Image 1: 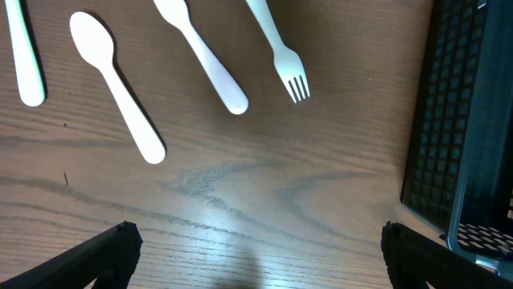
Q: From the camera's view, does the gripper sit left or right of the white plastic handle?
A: right
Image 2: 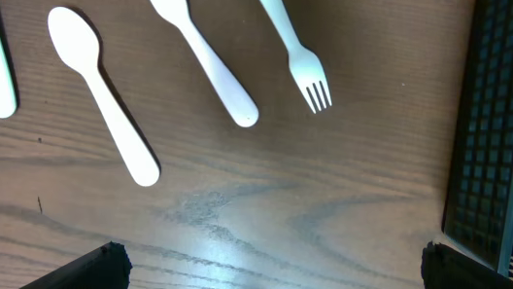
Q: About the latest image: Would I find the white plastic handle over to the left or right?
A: left
